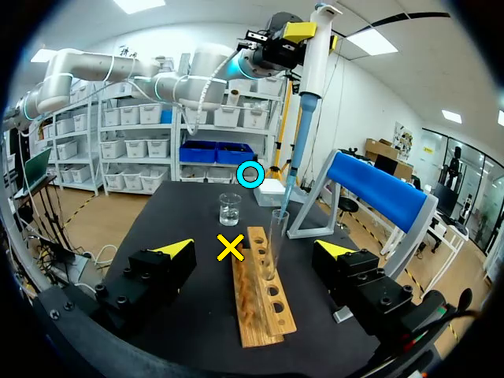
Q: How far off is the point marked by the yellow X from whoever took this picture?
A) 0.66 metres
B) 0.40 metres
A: B)
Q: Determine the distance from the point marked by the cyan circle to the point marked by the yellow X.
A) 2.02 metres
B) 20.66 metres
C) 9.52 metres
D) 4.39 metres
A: A)
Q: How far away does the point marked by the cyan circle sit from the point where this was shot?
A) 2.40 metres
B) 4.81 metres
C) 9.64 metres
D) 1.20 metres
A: A)
